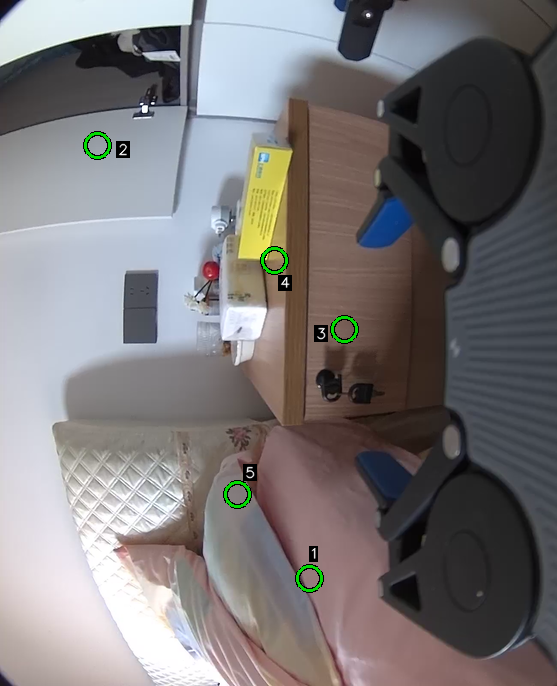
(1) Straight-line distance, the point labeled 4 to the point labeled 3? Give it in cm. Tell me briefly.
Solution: The 3D distance between the point labeled 4 and the point labeled 3 comes to 12 cm.
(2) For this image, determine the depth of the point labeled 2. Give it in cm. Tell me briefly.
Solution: The point labeled 2 appears at a camera distance of 63 cm.
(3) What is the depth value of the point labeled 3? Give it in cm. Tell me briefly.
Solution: From the lens, the point labeled 3 is about 36 cm away.
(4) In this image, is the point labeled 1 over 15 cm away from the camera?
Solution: Yes
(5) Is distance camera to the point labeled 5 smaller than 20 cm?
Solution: No
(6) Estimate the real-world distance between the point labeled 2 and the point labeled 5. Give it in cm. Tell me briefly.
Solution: Straight-line distance, the point labeled 2 to the point labeled 5: 91 cm.
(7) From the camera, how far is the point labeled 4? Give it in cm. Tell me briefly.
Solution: Looking through the camera, the point labeled 4 is about 38 cm away.
